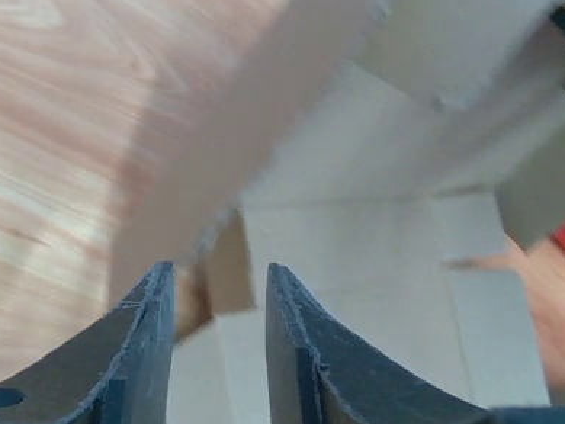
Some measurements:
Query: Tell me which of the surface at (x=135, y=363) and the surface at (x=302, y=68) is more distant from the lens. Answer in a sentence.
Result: Of the pair the surface at (x=135, y=363) and the surface at (x=302, y=68), the one farther out is the surface at (x=302, y=68).
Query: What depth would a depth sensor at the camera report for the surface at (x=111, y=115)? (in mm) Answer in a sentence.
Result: The surface at (x=111, y=115) appears at a camera distance of 359 mm.
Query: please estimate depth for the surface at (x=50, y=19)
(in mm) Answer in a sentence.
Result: The camera's distance to the surface at (x=50, y=19) comes out to 345 mm.
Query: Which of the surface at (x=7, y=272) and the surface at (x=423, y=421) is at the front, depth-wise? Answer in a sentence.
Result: Between the surface at (x=7, y=272) and the surface at (x=423, y=421), the one that comes first in depth is the surface at (x=423, y=421).
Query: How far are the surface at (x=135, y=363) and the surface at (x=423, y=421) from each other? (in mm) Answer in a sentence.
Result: The 3D distance between the surface at (x=135, y=363) and the surface at (x=423, y=421) comes to 40 mm.
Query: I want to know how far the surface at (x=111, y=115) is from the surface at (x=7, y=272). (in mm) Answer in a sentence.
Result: The surface at (x=111, y=115) and the surface at (x=7, y=272) are 109 mm apart.
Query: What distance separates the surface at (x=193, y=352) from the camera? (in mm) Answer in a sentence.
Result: The surface at (x=193, y=352) sits 358 mm from the camera.
